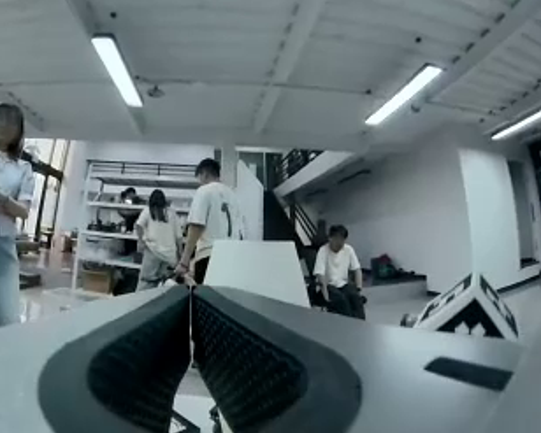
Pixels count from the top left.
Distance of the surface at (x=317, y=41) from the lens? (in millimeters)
About 2414 mm.
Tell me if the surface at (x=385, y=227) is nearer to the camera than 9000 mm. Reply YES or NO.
YES.
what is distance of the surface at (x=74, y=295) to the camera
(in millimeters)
About 2970 mm from the camera.
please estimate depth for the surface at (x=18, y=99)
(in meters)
Looks like 2.614 m.
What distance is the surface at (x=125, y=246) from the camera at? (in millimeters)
Somewhere near 3697 mm.
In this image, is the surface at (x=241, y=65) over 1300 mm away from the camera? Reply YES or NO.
YES.
